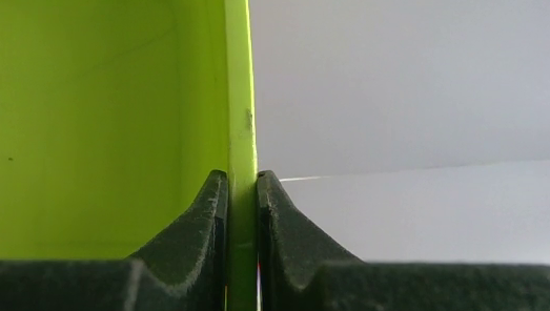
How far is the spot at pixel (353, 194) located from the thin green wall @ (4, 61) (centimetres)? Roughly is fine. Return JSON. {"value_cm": 63}
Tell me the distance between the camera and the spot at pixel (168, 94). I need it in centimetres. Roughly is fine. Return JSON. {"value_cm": 22}
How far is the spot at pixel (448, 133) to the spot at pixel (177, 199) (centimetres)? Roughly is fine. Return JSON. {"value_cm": 63}
